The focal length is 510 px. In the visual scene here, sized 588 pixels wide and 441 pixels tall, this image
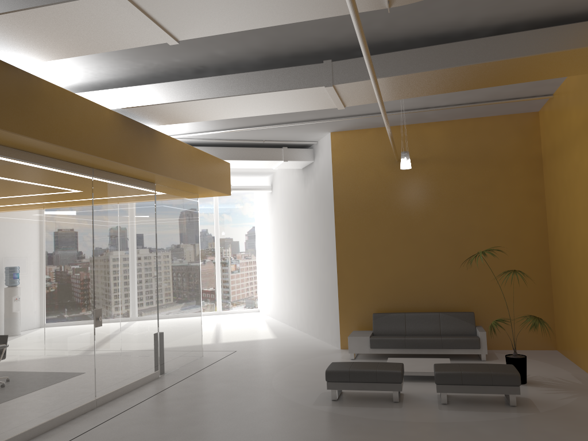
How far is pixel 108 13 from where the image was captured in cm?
442

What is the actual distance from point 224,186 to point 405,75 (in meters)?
5.36

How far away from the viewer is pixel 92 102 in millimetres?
6390

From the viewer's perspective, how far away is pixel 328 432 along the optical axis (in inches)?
220

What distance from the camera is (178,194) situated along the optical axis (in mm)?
9595

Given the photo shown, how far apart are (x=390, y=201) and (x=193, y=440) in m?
6.33

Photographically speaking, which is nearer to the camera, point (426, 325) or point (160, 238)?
point (160, 238)

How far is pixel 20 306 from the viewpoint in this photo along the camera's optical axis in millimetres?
5734

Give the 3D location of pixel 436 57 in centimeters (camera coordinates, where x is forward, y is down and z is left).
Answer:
(596, -191, -166)

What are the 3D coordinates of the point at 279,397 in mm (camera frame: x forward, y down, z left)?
(7029, 2445, 194)

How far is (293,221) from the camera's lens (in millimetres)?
13633

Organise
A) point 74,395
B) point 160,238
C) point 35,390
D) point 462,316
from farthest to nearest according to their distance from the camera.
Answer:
point 462,316, point 160,238, point 74,395, point 35,390

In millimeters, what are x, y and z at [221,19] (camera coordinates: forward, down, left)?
(4614, -1824, 653)

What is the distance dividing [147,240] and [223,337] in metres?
4.94

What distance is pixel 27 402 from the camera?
5754 millimetres

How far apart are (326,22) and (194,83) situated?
203 centimetres

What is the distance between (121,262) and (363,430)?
4315mm

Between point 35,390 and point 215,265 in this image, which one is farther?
point 215,265

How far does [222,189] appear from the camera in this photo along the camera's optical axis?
10441 millimetres

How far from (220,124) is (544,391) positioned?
6.95m

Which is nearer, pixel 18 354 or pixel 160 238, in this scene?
pixel 18 354

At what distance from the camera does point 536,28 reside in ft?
19.7

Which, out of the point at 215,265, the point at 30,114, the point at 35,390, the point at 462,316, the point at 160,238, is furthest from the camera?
the point at 215,265
